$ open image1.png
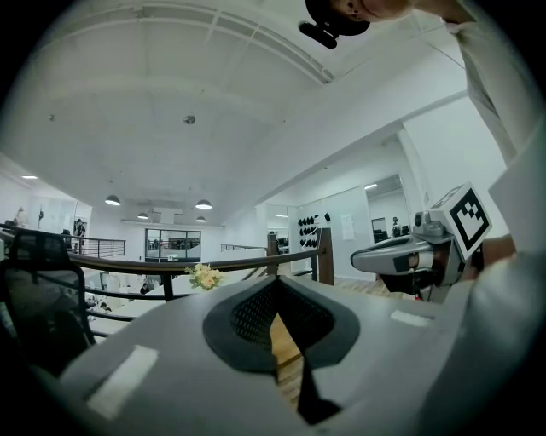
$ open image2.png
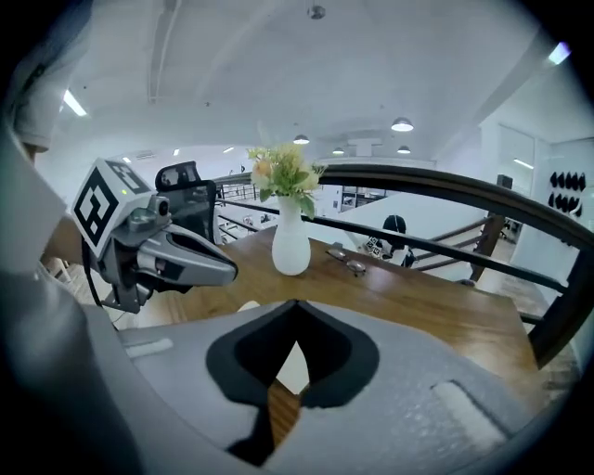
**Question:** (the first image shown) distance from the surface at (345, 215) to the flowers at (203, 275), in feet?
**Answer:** About 11.7 feet, straight-line.

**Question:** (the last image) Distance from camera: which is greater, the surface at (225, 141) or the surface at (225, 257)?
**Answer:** The surface at (225, 141) lies farther out.

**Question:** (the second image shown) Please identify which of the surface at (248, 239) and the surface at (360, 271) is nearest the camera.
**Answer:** the surface at (360, 271)

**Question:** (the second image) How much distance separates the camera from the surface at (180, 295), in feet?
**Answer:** Maybe 0.9 feet.

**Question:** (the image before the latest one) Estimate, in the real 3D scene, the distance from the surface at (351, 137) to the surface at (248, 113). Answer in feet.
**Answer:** Estimated: 6.7 feet.

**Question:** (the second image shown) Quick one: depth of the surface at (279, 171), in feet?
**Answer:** Estimated at 0.8 feet.

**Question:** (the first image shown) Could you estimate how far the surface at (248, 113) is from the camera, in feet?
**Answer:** About 7.1 feet.

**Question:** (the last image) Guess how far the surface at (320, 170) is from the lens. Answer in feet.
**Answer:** Around 1.0 feet.

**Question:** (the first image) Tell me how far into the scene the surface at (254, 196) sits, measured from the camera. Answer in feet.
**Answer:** It's about 10.4 feet away.

